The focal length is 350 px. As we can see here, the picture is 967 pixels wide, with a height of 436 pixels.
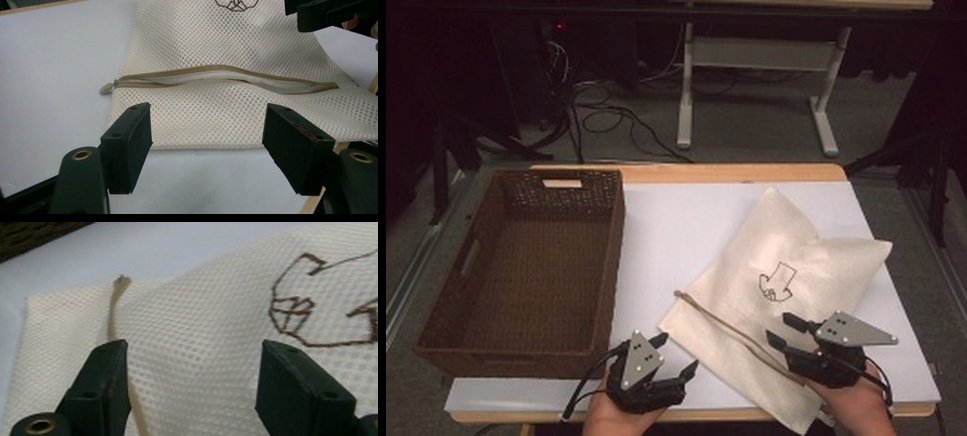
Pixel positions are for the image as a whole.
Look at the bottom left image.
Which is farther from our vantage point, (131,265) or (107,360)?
(131,265)

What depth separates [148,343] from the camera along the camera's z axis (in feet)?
0.637

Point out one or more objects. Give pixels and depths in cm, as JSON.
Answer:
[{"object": "zipper", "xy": [112, 309], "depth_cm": 23.4}]

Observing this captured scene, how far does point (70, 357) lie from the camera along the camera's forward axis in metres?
0.214

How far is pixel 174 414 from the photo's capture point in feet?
0.542

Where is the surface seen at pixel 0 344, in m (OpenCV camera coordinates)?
(-0.135, 0.011, 0.236)

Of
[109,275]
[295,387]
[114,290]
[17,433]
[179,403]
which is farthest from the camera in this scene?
[109,275]

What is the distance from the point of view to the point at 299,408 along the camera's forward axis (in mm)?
81

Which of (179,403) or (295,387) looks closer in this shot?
(295,387)

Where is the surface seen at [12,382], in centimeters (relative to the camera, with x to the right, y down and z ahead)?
(-11.2, 3.4, 20.7)

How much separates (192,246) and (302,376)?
27.4 centimetres

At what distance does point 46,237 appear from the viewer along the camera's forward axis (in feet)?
1.122

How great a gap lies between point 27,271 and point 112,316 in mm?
137

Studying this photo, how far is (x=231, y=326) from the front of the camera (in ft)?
0.603

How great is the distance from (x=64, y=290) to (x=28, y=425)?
0.751ft

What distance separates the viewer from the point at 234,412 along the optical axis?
148mm

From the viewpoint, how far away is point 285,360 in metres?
0.093

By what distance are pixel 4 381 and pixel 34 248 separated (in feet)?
0.571
